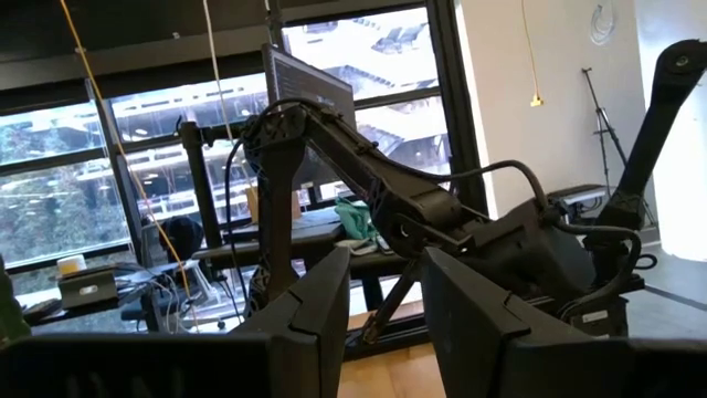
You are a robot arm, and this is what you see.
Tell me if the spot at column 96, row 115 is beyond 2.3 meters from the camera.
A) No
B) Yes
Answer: B
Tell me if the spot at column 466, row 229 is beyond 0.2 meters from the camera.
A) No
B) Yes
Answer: B
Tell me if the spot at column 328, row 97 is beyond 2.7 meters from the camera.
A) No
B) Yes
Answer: A
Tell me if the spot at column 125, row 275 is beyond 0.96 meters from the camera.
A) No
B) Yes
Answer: B
